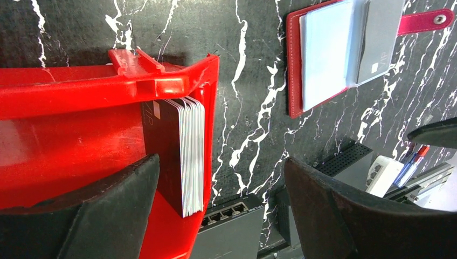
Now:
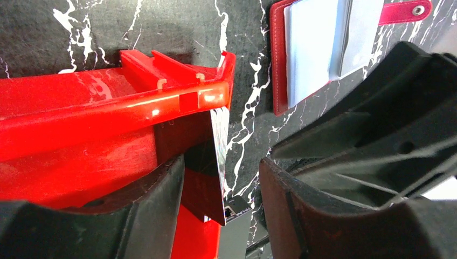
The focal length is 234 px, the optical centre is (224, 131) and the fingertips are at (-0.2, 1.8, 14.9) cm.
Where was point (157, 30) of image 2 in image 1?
[185, 33]
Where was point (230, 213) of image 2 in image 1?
[244, 208]
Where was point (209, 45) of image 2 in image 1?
[229, 48]
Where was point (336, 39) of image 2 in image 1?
[352, 46]
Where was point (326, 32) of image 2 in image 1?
[342, 40]
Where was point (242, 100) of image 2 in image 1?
[259, 100]
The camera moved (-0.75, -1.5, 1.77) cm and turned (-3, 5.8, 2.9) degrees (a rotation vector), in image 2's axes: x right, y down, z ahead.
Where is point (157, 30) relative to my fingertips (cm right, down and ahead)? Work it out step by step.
Match in image 1: (185, 33)
Lens distortion: small
Without the rotation = (185, 33) rotated by (3, -5.8, -2.9) degrees = (153, 19)
Shift in y = 19 - 30 = -11 px
Pixels from centre = 19 - 131 = -112 px
Depth = (focal length * move down - pixels from centre * move ahead) / shift = (234 * (-1.5) - (-112) * 1.77) / (-11) = (-351 - (-198.24)) / (-11) = -152.76 / (-11) = 13.9 cm
Right of the camera = (x - centre x) * depth / focal length = (157 - 224) * 13.9 / 234 = -4.0 cm
Down from the camera = (y - centre y) * depth / focal length = (30 - 131) * 13.9 / 234 = -6.0 cm
Offset = (right, down, depth) - fingertips = (-4.0, -6.0, 13.9) - (-0.2, 1.8, 14.9) = (-3.8, -7.8, -1.0) cm
Between the fingers? no
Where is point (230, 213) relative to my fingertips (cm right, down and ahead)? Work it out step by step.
Match in image 1: (244, 208)
Lens distortion: small
Without the rotation = (244, 208) rotated by (3, -5.8, -2.9) degrees = (224, 194)
Shift in y = 194 - 213 = -19 px
Pixels from centre = 194 - 131 = 63 px
Depth = (focal length * move down - pixels from centre * move ahead) / shift = (234 * (-1.5) - 63 * 1.77) / (-19) = (-351 - 111.51) / (-19) = -462.51 / (-19) = 24.3 cm
Right of the camera = (x - centre x) * depth / focal length = (230 - 224) * 24.3 / 234 = 0.6 cm
Down from the camera = (y - centre y) * depth / focal length = (213 - 131) * 24.3 / 234 = 8.5 cm
Offset = (right, down, depth) - fingertips = (0.6, 8.5, 24.3) - (-0.2, 1.8, 14.9) = (0.8, 6.7, 9.4) cm
Between the fingers? no
